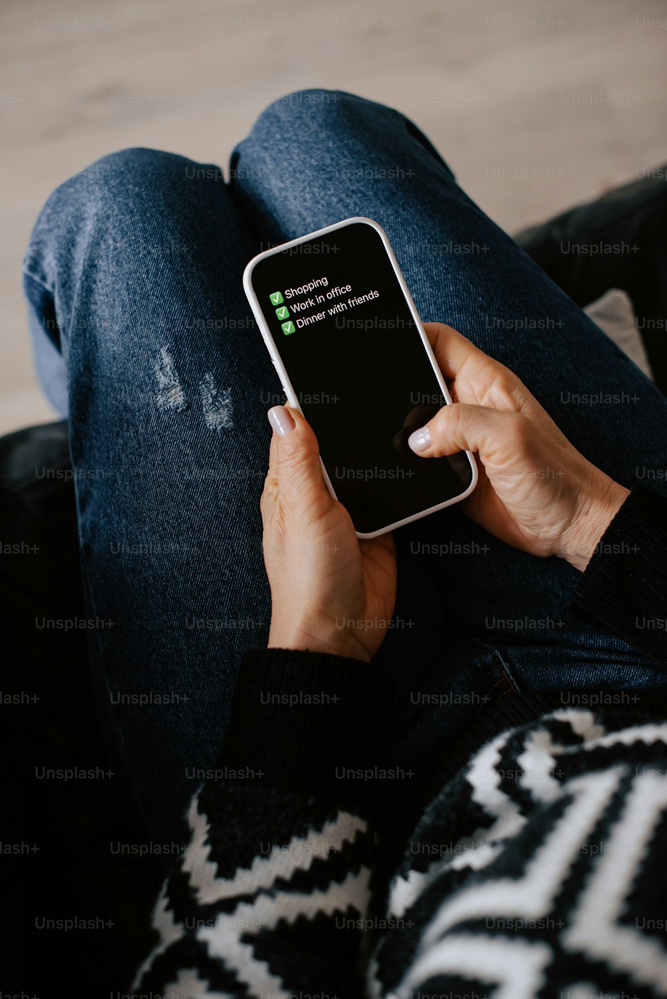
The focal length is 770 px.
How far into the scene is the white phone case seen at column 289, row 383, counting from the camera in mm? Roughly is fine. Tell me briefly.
I'd say 358 mm.
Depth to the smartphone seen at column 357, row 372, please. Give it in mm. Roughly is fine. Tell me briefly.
The depth is 366 mm.
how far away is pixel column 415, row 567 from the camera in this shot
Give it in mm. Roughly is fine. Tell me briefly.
394 mm from the camera.
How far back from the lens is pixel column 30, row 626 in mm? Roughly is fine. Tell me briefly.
It's 388 mm away.
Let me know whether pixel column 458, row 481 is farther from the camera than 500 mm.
nope
